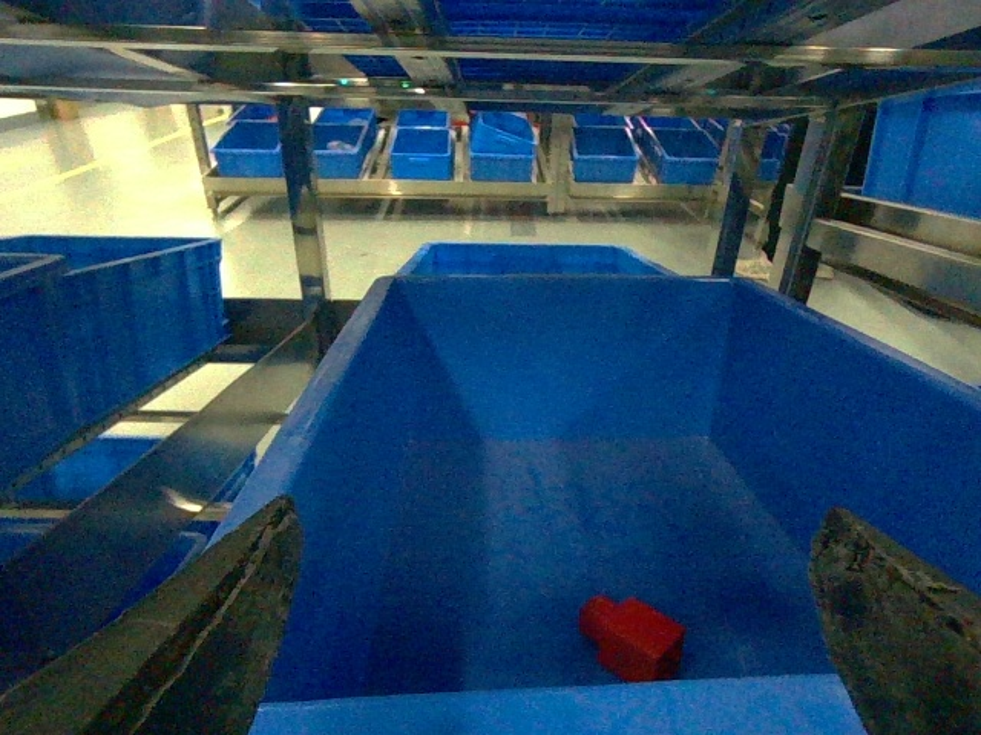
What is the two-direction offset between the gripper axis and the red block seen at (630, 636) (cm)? 6.4 cm to the right and 22.4 cm down
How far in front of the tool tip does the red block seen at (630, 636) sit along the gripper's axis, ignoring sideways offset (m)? 0.149 m
